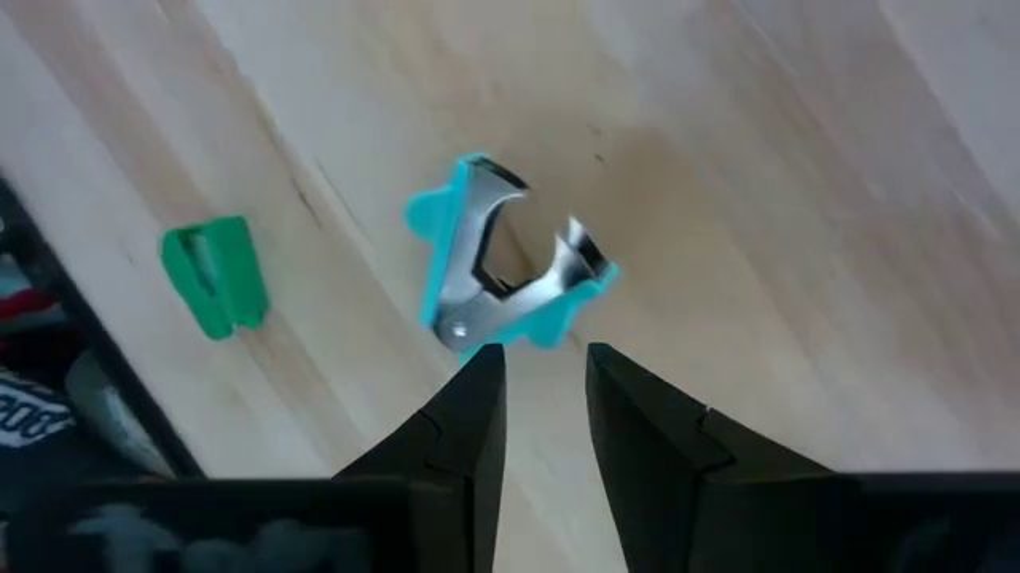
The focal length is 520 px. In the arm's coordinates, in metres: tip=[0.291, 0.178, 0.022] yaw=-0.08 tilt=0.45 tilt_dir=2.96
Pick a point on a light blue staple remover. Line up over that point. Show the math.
Light blue staple remover: pixel (480, 311)
Where the gripper would land: (596, 326)
Offset right in the image ~ -0.018 m
Offset up in the image ~ 0.011 m
Image right, in the arm's axes = (cos(yaw), sin(yaw)) = (cos(-0.08), sin(-0.08)) = (0.997, -0.080)
Image up, in the arm's axes = (-sin(yaw), cos(yaw)) = (0.080, 0.997)
Move = offset right * image right + offset up * image up = -0.018 * (0.997, -0.080) + 0.011 * (0.080, 0.997) = (-0.017, 0.012) m
Goal = tip + move = (0.291, 0.178) + (-0.017, 0.012) = (0.274, 0.190) m
Length of the move = sqrt((-0.017)**2 + 0.012**2) = 0.021 m
Lined up before moving (within 0.02 m)? 0.021 >= 0.02, so no
